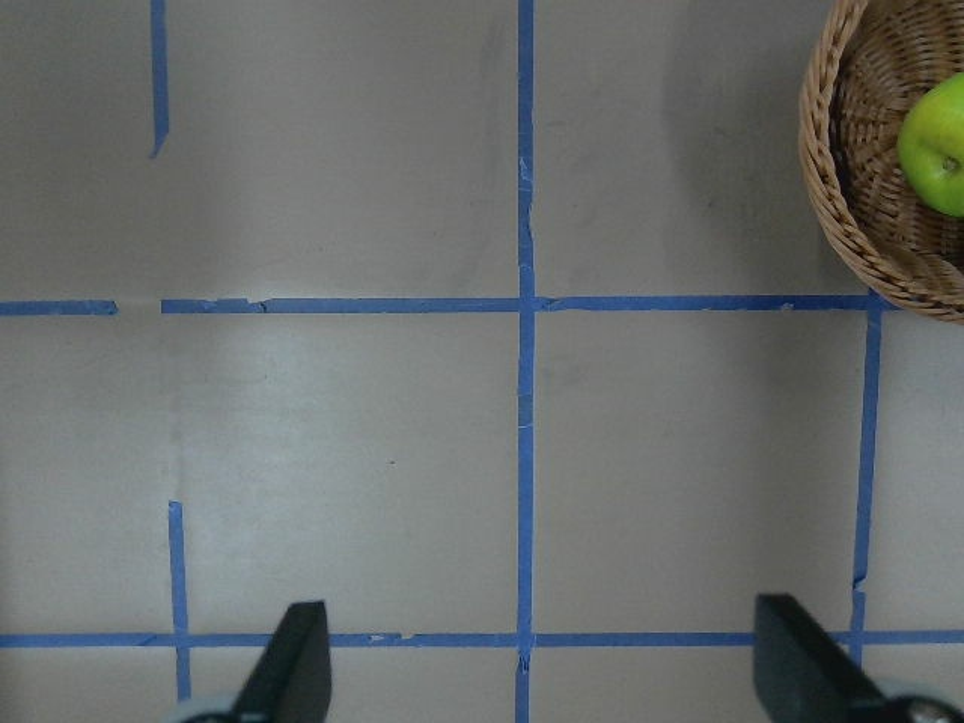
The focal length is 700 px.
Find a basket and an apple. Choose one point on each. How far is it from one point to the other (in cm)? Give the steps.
Basket: at (884, 51), depth ~ 44.5 cm
Apple: at (931, 131), depth ~ 39.7 cm
Difference in the image plane ~ 6.7 cm
Depth difference = 44.5 - 39.7 = 4.8 cm
Distance = sqrt(difference in the image plane**2 + depth difference**2) = sqrt(6.7**2 + 4.8**2) = 8.2 cm
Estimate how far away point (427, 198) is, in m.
0.467
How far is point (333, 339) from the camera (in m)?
0.477
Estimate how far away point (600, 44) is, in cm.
45.7
